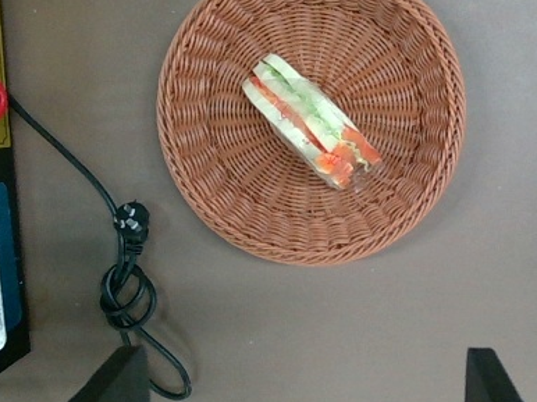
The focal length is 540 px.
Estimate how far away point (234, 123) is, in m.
0.555
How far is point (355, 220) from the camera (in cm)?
55.2
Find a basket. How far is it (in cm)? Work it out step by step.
Location: (345, 22)
Endpoints: (157, 109), (463, 109)
Size in the image = 463 - 157 = 306 px
Physical size: about 29.0 cm
Depth = focal length * physical size / size in the image = 540 * 29.0 / 306 = 51.2 cm
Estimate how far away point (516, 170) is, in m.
0.567
